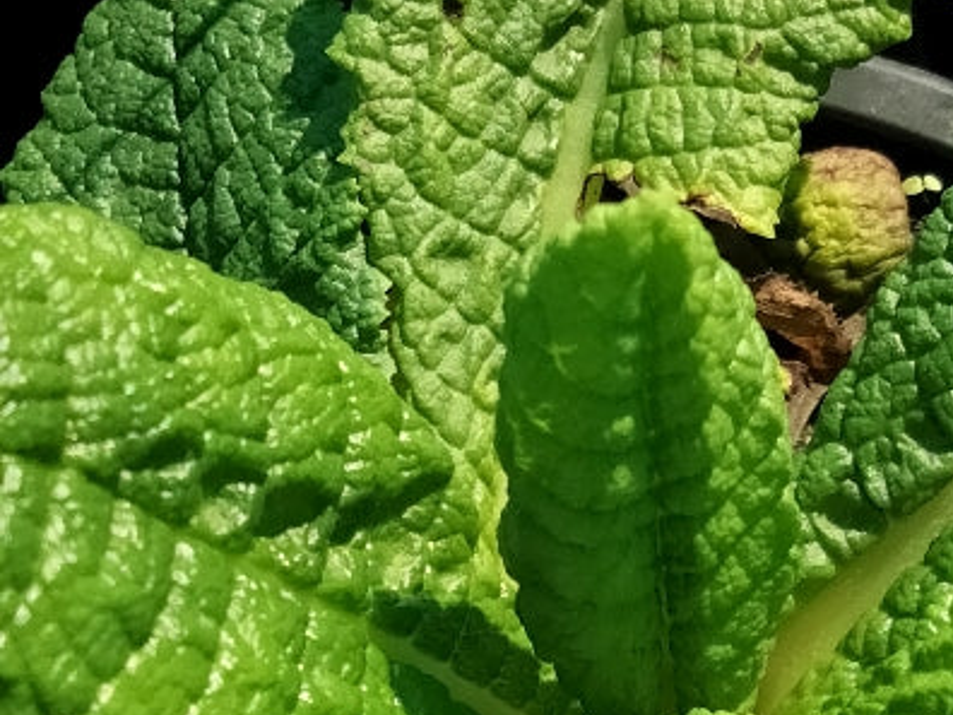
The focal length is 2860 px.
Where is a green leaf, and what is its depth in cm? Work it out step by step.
Pixel: (643, 468)
Edge pixels: (624, 208), (663, 713)
Span in pixels = √((663 − 624)² + (713 − 208)²) = 507 px
Actual span ≈ 5.1 cm
Distance from the camera = focal length × actual span / span in pixels = 2860 × 5.1 / 507 = 28.8 cm
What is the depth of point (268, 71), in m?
0.341
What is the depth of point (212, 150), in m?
0.345
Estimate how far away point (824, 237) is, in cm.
40.4
